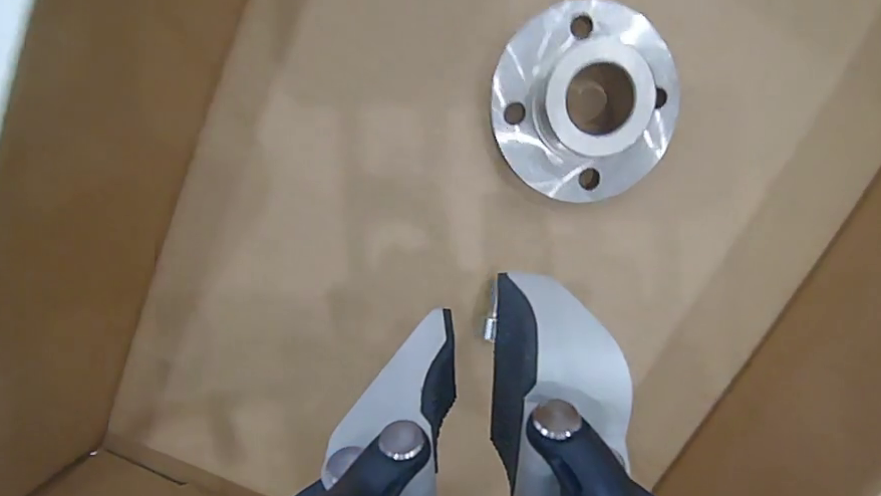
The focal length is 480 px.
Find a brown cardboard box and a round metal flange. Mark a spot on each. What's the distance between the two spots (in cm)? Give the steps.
Brown cardboard box: pixel (247, 165), depth: about 15.2 cm
Round metal flange: pixel (585, 94), depth: about 14.5 cm
Gap across the image: about 10.8 cm
Depth gap = 15.2 - 14.5 = 0.7 cm
Distance = sqrt(gap across the image^2 + depth gap^2) = sqrt(10.8^2 + 0.7^2) = 10.8 cm
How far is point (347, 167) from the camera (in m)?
0.153
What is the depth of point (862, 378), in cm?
13.2
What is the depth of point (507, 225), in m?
0.160
